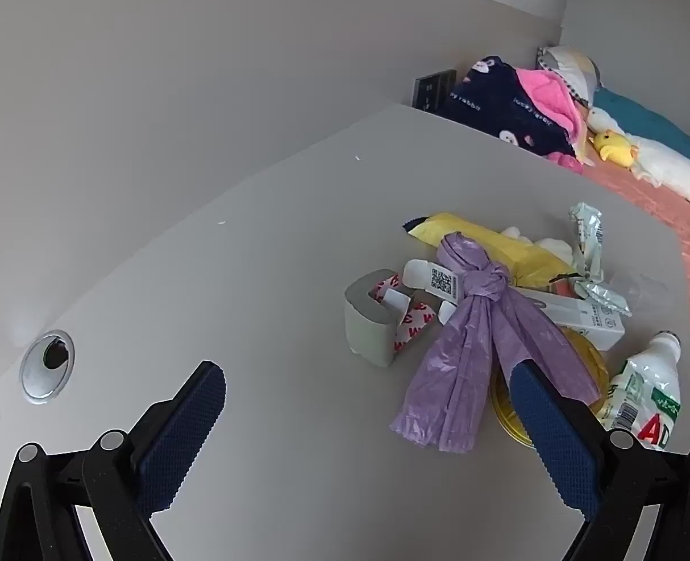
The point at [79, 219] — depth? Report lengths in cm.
21.3 cm
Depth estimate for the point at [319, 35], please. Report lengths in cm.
31.4 cm
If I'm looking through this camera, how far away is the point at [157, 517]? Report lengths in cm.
14.3 cm
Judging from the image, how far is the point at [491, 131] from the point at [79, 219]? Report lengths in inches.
24.7 in
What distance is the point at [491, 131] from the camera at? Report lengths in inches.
21.9 in
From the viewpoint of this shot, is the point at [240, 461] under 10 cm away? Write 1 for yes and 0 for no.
0
